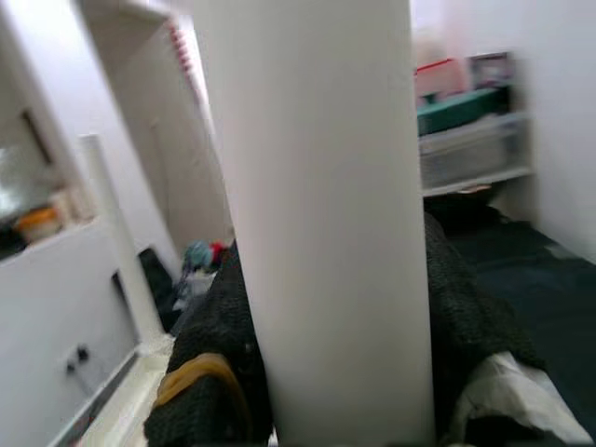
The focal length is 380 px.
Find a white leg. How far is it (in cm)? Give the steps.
Position in the image: (321, 214)
Edge pixels: (234, 227), (422, 214)
Apparent span = √((422 - 234)² + (227 - 214)²) = 188 px
Real span ≈ 3.2 cm
Depth = focal length × real span / apparent span = 380 × 3.2 / 188 = 6.5 cm
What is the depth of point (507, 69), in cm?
84.8
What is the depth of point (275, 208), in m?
0.06
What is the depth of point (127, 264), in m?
0.59
